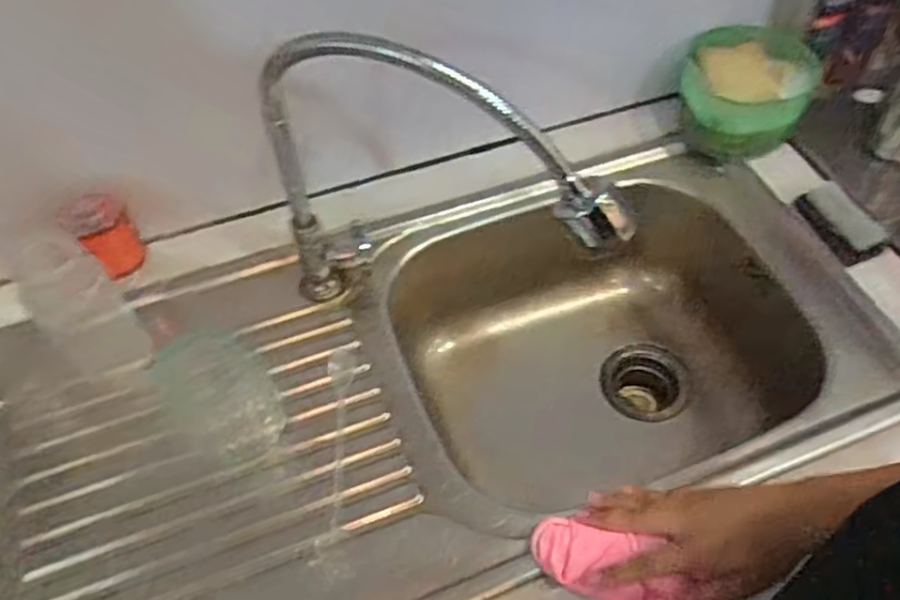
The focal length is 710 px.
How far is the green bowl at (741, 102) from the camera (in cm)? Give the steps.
Opposite edges: (678, 84), (820, 84)
True span ≈ 16.6 cm
Span in pixels = 820 - 678 = 142 px
Depth = focal length * true span / span in pixels = 710 * 16.6 / 142 = 83.0 cm
